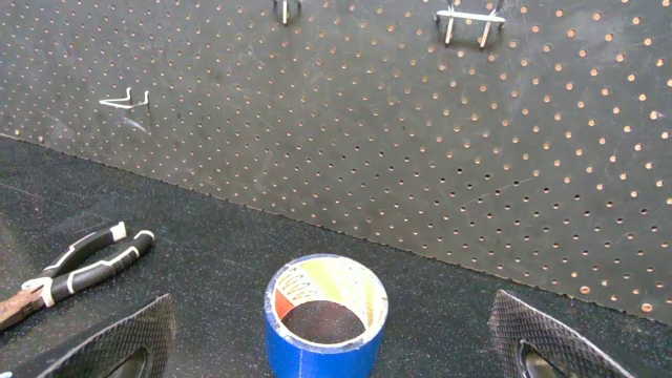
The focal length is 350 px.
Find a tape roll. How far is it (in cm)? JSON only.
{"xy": [326, 298], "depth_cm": 30.6}
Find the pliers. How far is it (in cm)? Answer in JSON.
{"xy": [61, 279], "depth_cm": 28.2}
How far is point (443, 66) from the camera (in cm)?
30.7
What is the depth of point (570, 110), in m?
0.287
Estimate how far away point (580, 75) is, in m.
0.277
